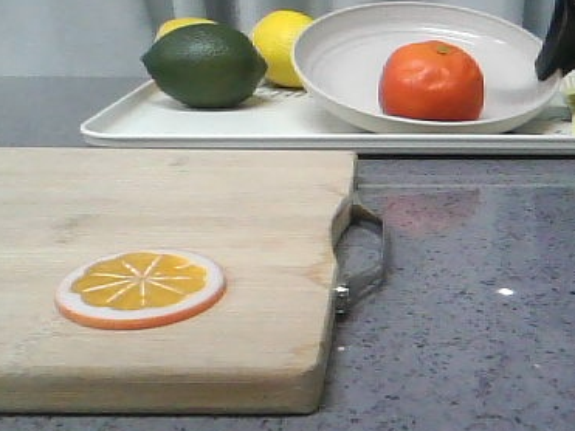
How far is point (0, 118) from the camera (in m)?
0.780
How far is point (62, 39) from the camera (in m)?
0.735
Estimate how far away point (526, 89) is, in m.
0.570
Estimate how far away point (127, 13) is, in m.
0.728
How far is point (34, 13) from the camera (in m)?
0.737
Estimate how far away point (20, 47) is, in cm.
75.3
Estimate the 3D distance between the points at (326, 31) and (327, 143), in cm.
16.1
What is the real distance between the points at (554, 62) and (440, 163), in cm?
13.4
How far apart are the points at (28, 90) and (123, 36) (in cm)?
11.9
